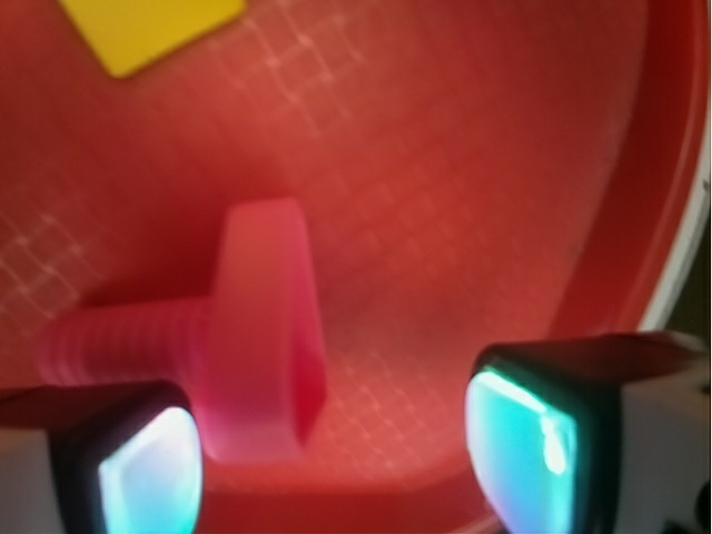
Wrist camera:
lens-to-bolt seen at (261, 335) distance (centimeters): 6
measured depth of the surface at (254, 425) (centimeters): 5
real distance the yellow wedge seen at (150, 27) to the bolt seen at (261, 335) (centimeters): 6
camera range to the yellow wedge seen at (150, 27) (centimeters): 6
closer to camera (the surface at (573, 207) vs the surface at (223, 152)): surface at (223, 152)
